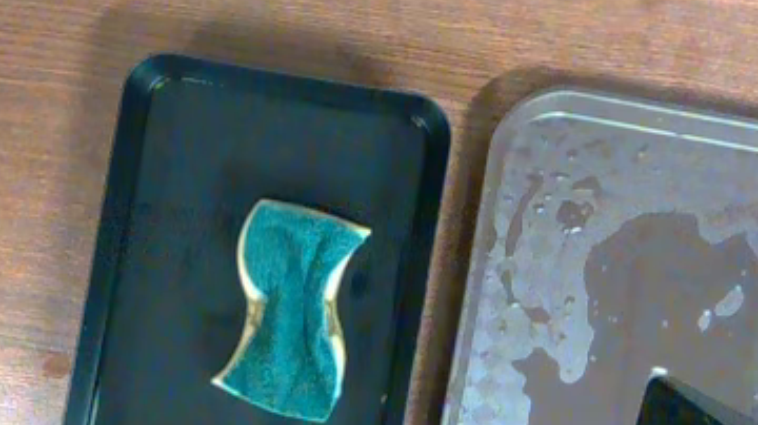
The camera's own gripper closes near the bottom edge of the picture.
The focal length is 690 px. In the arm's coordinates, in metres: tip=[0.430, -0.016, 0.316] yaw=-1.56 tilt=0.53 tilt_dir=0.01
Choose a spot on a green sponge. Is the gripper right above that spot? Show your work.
Green sponge: pixel (297, 310)
Going straight down, the gripper lands at: (304, 276)
Offset right in the image ≈ -0.003 m
Offset up in the image ≈ -0.019 m
Image right, in the arm's axes = (cos(yaw), sin(yaw)) = (cos(-1.56), sin(-1.56)) = (0.011, -1.000)
Image up, in the arm's axes = (-sin(yaw), cos(yaw)) = (1.000, 0.011)
Move = offset right * image right + offset up * image up = -0.003 * (0.011, -1.000) + (-0.019) * (1.000, 0.011) = (-0.019, 0.003) m
Target = tip + move = (0.430, -0.016) + (-0.019, 0.003) = (0.411, -0.013) m
Length of the move = sqrt((-0.019)^2 + 0.003^2) = 0.019 m
Lined up (within 0.02 m)? 0.019 < 0.02, so yes
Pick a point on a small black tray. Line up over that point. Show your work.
Small black tray: pixel (158, 221)
Going straight down, the gripper lands at: (304, 276)
Offset right in the image ≈ -0.090 m
Offset up in the image ≈ 0.031 m
Image right, in the arm's axes = (cos(yaw), sin(yaw)) = (cos(-1.56), sin(-1.56)) = (0.011, -1.000)
Image up, in the arm's axes = (-sin(yaw), cos(yaw)) = (1.000, 0.011)
Move = offset right * image right + offset up * image up = -0.090 * (0.011, -1.000) + 0.031 * (1.000, 0.011) = (0.030, 0.090) m
Target = tip + move = (0.430, -0.016) + (0.030, 0.090) = (0.460, 0.074) m
Length of the move = sqrt(0.030^2 + 0.090^2) = 0.095 m
Already lined up (within 0.02 m)? 0.095 >= 0.02, so no
